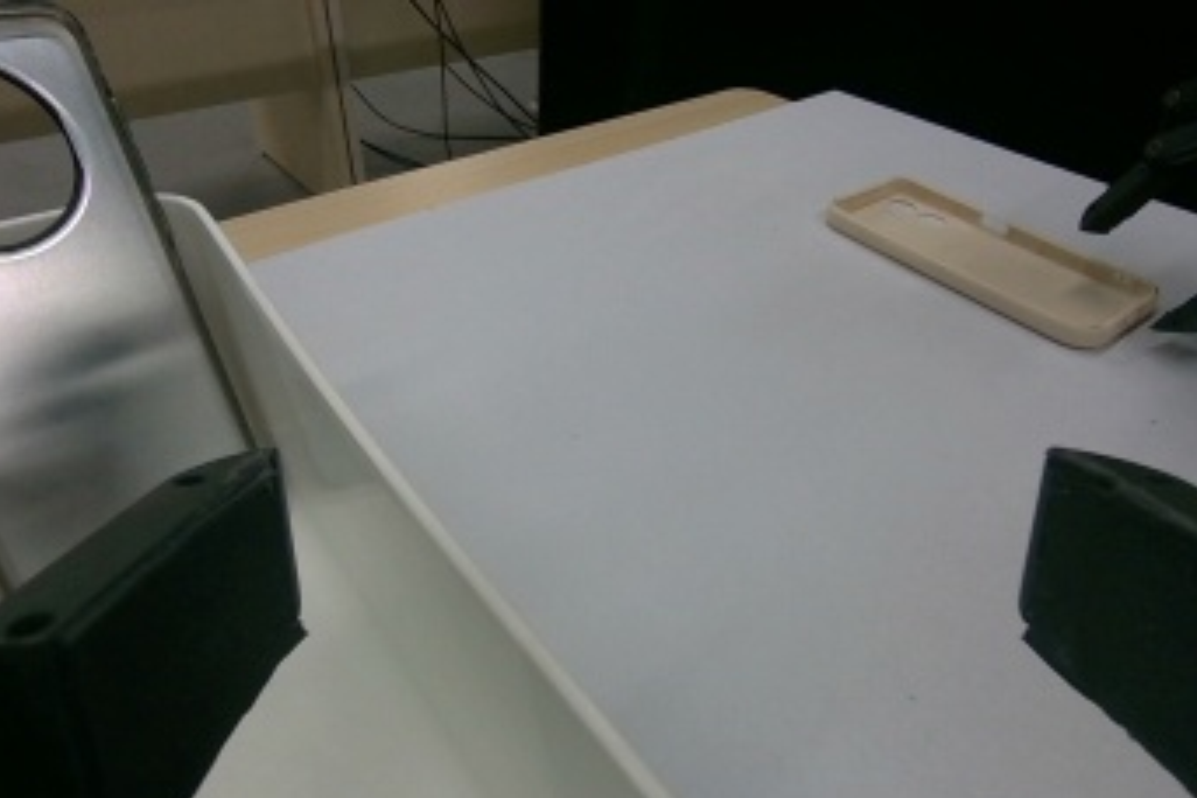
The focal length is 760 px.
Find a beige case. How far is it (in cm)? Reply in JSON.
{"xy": [995, 264], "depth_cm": 42.2}
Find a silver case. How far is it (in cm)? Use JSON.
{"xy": [12, 348], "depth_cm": 21.9}
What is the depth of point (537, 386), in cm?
33.1
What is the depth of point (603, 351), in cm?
35.2
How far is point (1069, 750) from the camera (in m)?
0.218
